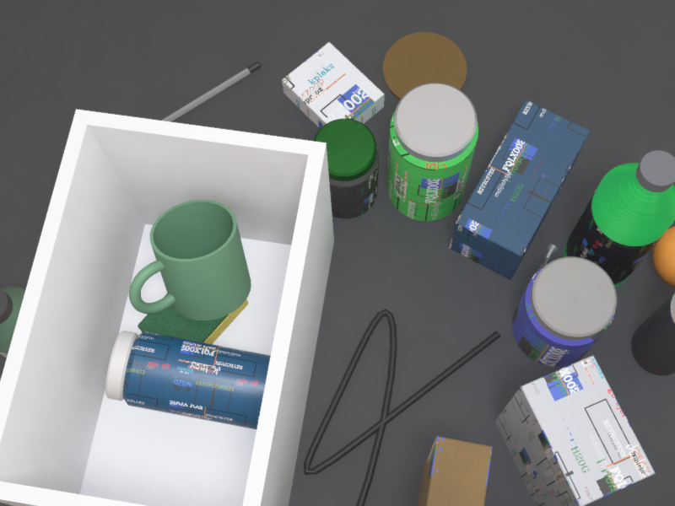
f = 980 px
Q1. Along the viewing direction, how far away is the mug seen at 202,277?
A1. approx. 83.0 cm

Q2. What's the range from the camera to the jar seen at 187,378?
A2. approx. 82.6 cm

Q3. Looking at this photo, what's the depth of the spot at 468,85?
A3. approx. 101.7 cm

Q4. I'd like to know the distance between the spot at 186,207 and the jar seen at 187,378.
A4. approx. 15.2 cm

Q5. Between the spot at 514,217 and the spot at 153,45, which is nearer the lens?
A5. the spot at 514,217

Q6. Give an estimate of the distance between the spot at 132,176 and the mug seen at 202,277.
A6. approx. 11.2 cm

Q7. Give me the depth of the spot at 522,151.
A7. approx. 91.2 cm

